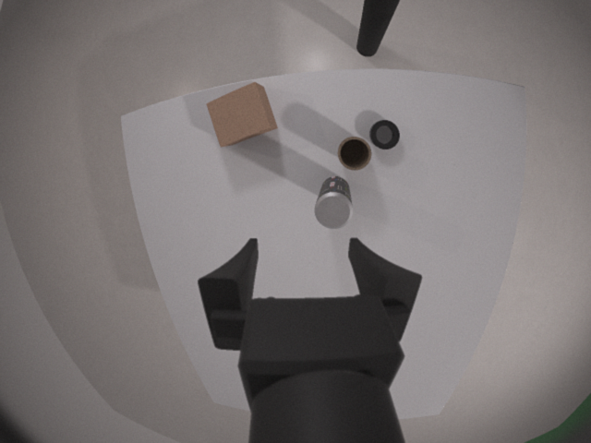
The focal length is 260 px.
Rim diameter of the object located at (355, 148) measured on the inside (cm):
4
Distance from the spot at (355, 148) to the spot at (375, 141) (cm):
4
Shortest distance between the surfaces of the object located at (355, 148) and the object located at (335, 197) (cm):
3
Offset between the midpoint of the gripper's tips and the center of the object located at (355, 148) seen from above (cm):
6
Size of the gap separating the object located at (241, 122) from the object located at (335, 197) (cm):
13
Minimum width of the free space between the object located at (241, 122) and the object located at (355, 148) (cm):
11
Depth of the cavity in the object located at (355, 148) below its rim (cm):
6
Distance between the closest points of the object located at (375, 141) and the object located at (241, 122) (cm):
16
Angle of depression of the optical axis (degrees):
68
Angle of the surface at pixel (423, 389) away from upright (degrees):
90
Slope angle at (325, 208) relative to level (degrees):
0
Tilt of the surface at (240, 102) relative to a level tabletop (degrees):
0
